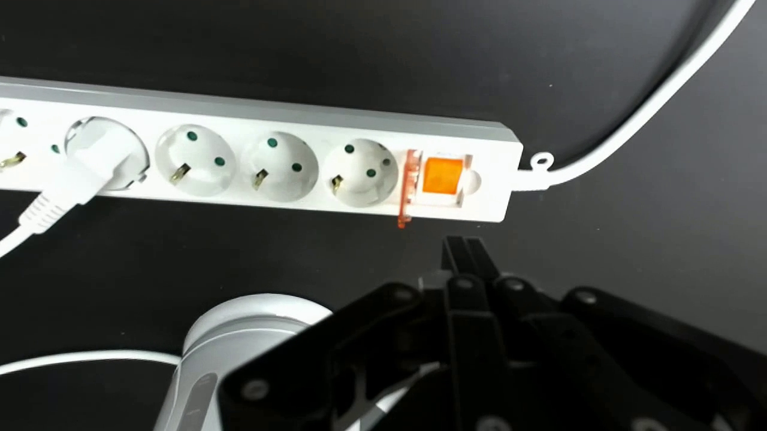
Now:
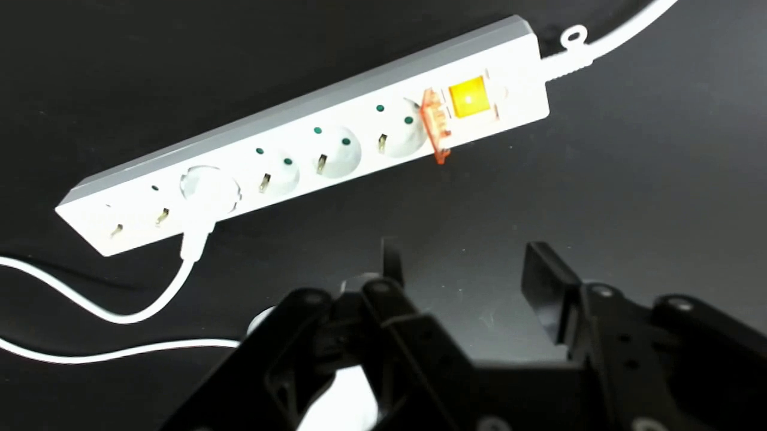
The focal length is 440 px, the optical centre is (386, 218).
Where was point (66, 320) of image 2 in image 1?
out of view
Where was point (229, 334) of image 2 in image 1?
[160, 344]
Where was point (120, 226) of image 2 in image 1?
[28, 149]
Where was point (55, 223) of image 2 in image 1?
out of view
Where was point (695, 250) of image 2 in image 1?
[733, 244]
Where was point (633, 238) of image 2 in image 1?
[670, 224]
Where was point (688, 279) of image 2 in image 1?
[721, 282]
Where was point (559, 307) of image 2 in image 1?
on the gripper
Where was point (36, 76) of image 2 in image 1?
out of view
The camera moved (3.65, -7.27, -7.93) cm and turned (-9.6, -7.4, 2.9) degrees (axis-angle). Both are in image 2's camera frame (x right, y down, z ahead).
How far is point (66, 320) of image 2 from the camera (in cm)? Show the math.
In image 1: out of view, so can't triangulate
Estimated depth ~ 43.2 cm
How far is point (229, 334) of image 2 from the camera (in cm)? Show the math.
In image 1: (160, 344)
Lens distortion: small
With the camera's turn undone = (160, 344) rotated by (9.6, 7.4, -2.9) degrees = (238, 271)
Parallax in y = 271 - 334 = -63 px
Pixels from centre = 271 - 218 = 53 px
Depth = (focal length * move down - pixels from centre * move ahead) / parallax = (440 * (-7.27) - 53 * (-7.93)) / (-63) = (-3198.8 - (-420.29)) / (-63) = -2778.51 / (-63) = 44.1 cm
